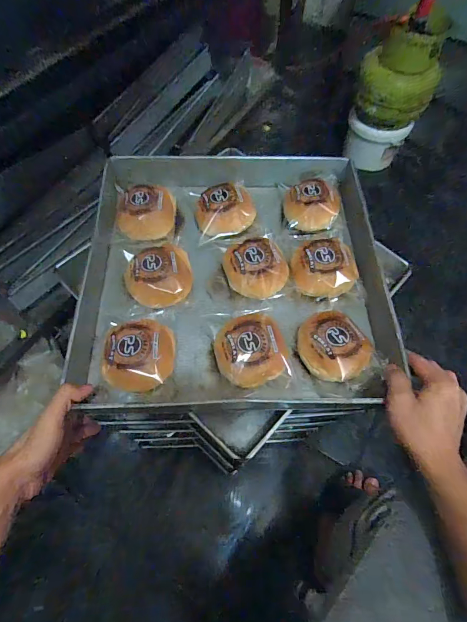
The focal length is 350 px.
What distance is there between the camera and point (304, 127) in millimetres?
1415

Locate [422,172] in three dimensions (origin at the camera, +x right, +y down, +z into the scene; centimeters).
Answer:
(69.5, -50.9, 130.1)

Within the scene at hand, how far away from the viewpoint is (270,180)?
24.79 inches

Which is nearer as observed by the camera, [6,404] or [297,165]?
[297,165]

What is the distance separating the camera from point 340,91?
1.290 metres

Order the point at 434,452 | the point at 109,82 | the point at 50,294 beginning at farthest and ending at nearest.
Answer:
1. the point at 50,294
2. the point at 109,82
3. the point at 434,452

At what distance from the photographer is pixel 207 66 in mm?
1006

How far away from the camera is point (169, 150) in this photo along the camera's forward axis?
1054 mm

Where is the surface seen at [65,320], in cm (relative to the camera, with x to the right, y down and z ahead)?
(-44.4, 2.4, 93.8)

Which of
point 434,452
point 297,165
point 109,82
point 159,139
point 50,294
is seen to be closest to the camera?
point 434,452

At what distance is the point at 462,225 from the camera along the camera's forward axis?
1393mm

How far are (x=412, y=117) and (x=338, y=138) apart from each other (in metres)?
0.278

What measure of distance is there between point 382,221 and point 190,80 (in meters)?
0.872

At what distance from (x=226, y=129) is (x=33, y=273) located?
30.88 inches

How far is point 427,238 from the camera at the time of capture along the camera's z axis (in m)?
1.379

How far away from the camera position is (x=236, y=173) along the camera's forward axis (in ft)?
2.028

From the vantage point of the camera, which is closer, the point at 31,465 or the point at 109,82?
the point at 31,465

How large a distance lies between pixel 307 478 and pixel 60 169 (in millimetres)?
946

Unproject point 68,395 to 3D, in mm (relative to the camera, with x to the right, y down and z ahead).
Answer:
(-179, 92, 385)

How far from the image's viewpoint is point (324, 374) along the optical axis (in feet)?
1.497

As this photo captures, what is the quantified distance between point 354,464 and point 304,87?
130.1 centimetres

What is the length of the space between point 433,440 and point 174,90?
3.327ft
